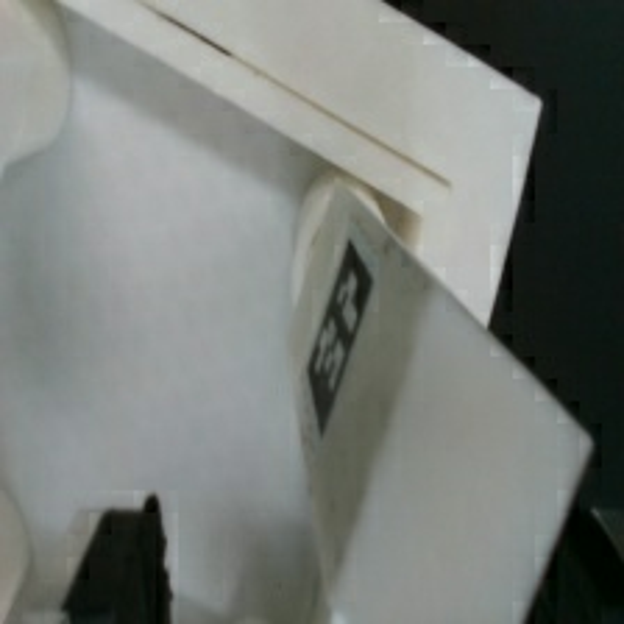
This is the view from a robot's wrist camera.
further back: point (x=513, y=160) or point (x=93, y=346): Point (x=93, y=346).
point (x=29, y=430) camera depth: 18.0 cm.
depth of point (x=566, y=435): 6.4 cm.
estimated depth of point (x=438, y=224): 13.8 cm.
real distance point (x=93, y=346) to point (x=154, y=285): 2.9 cm.
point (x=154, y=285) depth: 16.9 cm.
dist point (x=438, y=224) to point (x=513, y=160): 2.4 cm.
